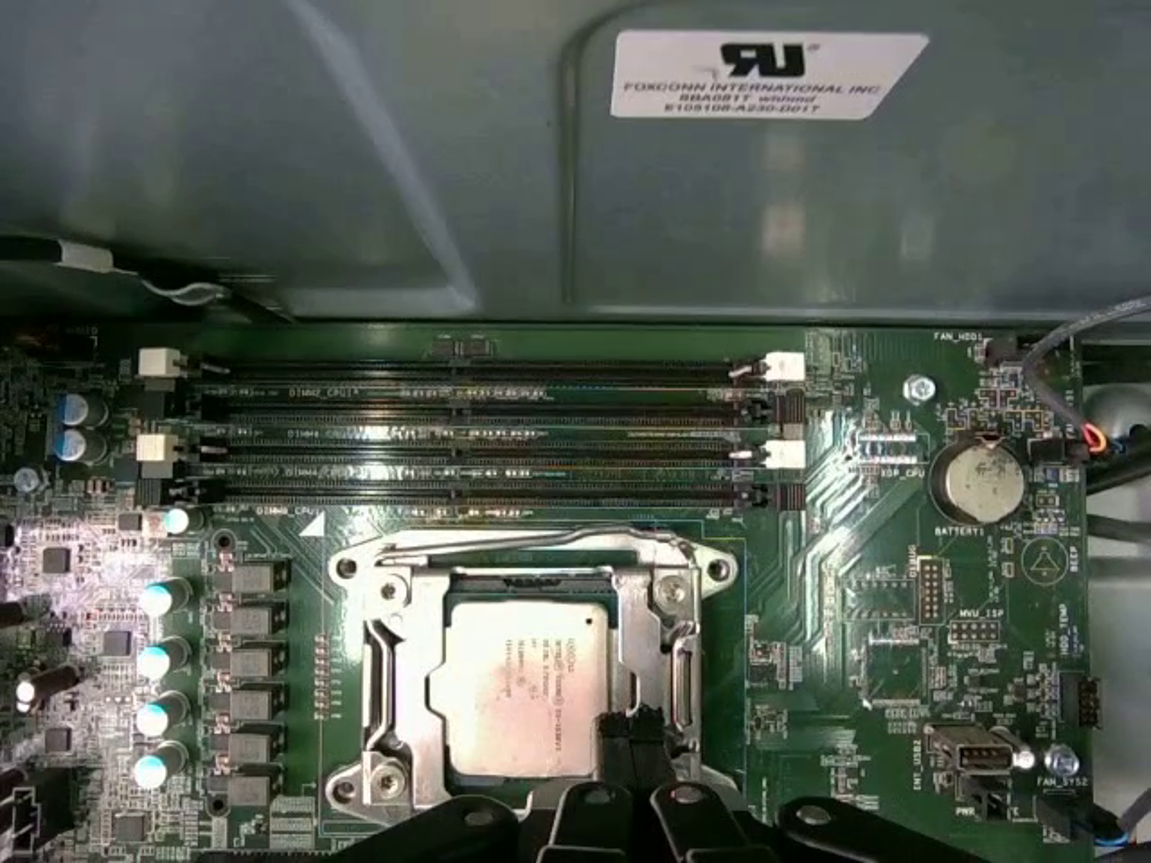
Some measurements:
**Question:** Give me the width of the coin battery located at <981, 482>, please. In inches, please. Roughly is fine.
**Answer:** ~1 inch

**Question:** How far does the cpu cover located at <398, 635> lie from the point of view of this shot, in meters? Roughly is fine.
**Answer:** ~0.18 meters

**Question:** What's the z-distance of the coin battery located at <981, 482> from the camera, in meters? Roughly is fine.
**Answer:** ~0.18 meters

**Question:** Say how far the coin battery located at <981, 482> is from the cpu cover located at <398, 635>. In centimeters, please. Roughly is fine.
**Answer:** ~15 centimeters

